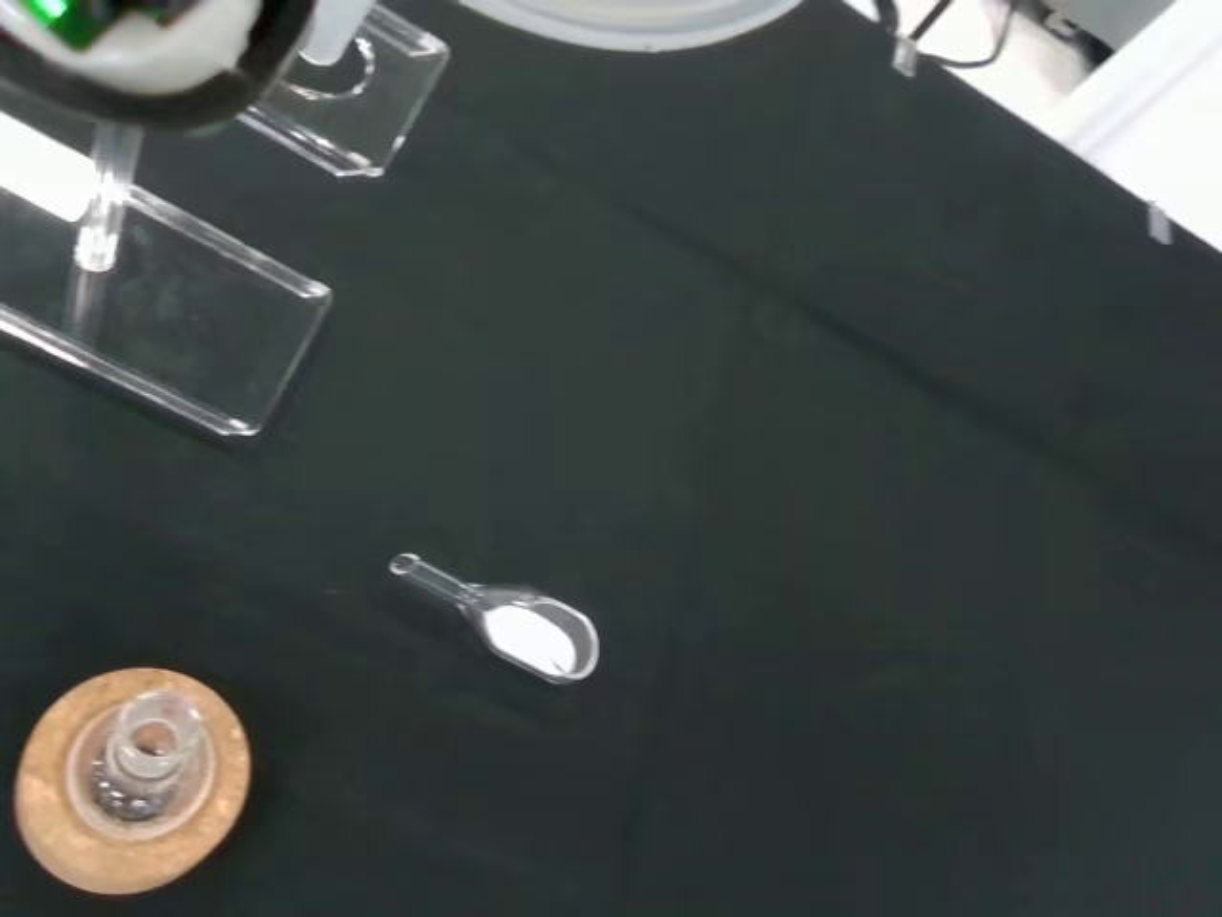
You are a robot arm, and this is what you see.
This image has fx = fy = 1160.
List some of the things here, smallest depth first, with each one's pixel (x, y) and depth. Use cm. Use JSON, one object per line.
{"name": "round cork ring", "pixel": [58, 839], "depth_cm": 40.6}
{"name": "clear acrylic stand", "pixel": [136, 293], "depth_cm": 53.6}
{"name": "clear glass scoop", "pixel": [541, 635], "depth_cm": 55.4}

